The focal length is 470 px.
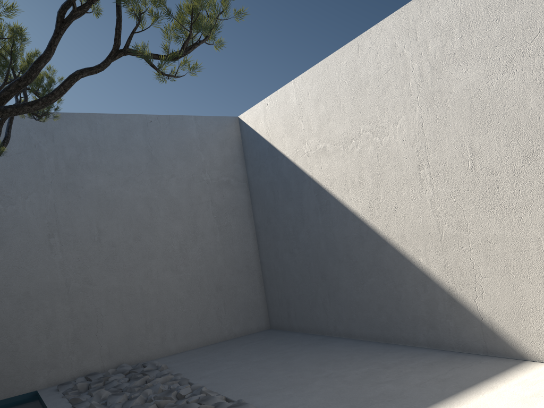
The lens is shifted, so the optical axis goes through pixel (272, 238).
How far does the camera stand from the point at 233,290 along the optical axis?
5.78m

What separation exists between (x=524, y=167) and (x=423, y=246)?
101cm

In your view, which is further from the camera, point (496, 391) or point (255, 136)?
point (255, 136)

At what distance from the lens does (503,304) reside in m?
3.31

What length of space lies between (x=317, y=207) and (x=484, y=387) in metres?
2.54

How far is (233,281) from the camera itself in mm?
5788

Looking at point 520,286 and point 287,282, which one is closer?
point 520,286

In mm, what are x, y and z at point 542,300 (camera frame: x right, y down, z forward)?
(1770, 408, 3073)

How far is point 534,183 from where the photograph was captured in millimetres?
3030

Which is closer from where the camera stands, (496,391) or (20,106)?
(20,106)

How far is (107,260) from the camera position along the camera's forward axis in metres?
5.02

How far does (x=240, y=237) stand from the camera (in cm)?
590

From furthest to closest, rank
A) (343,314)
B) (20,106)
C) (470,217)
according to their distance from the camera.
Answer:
1. (343,314)
2. (470,217)
3. (20,106)

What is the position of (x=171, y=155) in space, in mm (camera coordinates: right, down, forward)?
(-1176, -972, 5520)

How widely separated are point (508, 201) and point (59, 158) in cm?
419

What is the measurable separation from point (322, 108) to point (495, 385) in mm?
2972

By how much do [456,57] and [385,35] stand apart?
75cm

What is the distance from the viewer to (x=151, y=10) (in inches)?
56.6

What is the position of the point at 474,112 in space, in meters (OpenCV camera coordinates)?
(1.43, -0.88, 3.32)

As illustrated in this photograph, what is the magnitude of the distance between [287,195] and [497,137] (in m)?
2.55

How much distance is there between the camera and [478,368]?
3.20 m

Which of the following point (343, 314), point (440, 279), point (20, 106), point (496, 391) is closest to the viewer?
point (20, 106)

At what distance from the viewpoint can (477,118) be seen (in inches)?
130
